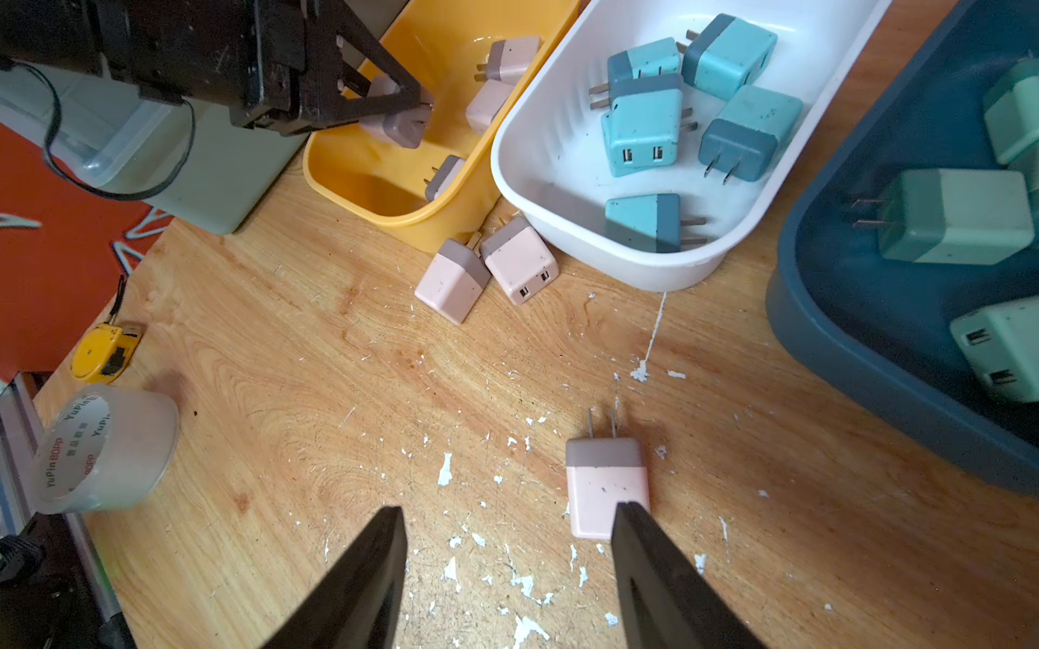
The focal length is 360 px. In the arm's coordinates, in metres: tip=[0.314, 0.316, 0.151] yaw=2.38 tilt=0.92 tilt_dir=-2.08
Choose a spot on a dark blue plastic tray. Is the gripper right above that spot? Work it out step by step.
Dark blue plastic tray: at (842, 361)
Where the gripper would land: (572, 506)
Gap right in the picture ~ 0.122 m
Gap up in the picture ~ 0.056 m
Picture right, in the arm's axes = (cos(yaw), sin(yaw)) = (cos(2.38), sin(2.38)) = (-0.724, 0.690)
Picture up, in the arm's axes = (-sin(yaw), cos(yaw)) = (-0.690, -0.724)
Move = gap right * picture right + gap up * picture up = 0.122 * (-0.724, 0.690) + 0.056 * (-0.690, -0.724) = (-0.127, 0.044) m
Goal = tip + move = (0.314, 0.316) + (-0.127, 0.044) = (0.187, 0.360) m
Distance to move = sqrt((-0.127)**2 + 0.044**2) = 0.134 m
Lined up (within 0.02 m)? 0.134 >= 0.02, so no
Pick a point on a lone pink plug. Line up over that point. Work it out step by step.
Lone pink plug: at (604, 482)
Where the gripper would land: (572, 506)
Gap right in the picture ~ 0.017 m
Gap up in the picture ~ 0.011 m
Picture right, in the arm's axes = (cos(yaw), sin(yaw)) = (cos(2.38), sin(2.38)) = (-0.724, 0.690)
Picture up, in the arm's axes = (-sin(yaw), cos(yaw)) = (-0.690, -0.724)
Move = gap right * picture right + gap up * picture up = 0.017 * (-0.724, 0.690) + 0.011 * (-0.690, -0.724) = (-0.020, 0.004) m
Goal = tip + move = (0.314, 0.316) + (-0.020, 0.004) = (0.294, 0.320) m
Distance to move = sqrt((-0.020)**2 + 0.004**2) = 0.02040 m
Already lined up (within 0.02 m)? 0.02040 >= 0.02, so no
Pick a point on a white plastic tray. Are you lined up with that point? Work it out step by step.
White plastic tray: at (561, 185)
Where the gripper would land: (572, 506)
Gap right in the picture ~ 0.002 m
Gap up in the picture ~ 0.214 m
Picture right, in the arm's axes = (cos(yaw), sin(yaw)) = (cos(2.38), sin(2.38)) = (-0.724, 0.690)
Picture up, in the arm's axes = (-sin(yaw), cos(yaw)) = (-0.690, -0.724)
Move = gap right * picture right + gap up * picture up = 0.002 * (-0.724, 0.690) + 0.214 * (-0.690, -0.724) = (-0.149, -0.154) m
Goal = tip + move = (0.314, 0.316) + (-0.149, -0.154) = (0.165, 0.162) m
Distance to move = sqrt((-0.149)**2 + (-0.154)**2) = 0.214 m
Lined up (within 0.02 m)? 0.214 >= 0.02, so no
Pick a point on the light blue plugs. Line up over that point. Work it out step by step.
Light blue plugs: at (639, 125)
Where the gripper would land: (572, 506)
Gap right in the picture ~ 0.059 m
Gap up in the picture ~ 0.199 m
Picture right, in the arm's axes = (cos(yaw), sin(yaw)) = (cos(2.38), sin(2.38)) = (-0.724, 0.690)
Picture up, in the arm's axes = (-sin(yaw), cos(yaw)) = (-0.690, -0.724)
Move = gap right * picture right + gap up * picture up = 0.059 * (-0.724, 0.690) + 0.199 * (-0.690, -0.724) = (-0.180, -0.103) m
Goal = tip + move = (0.314, 0.316) + (-0.180, -0.103) = (0.134, 0.213) m
Distance to move = sqrt((-0.180)**2 + (-0.103)**2) = 0.207 m
Already lined up (within 0.02 m)? 0.207 >= 0.02, so no
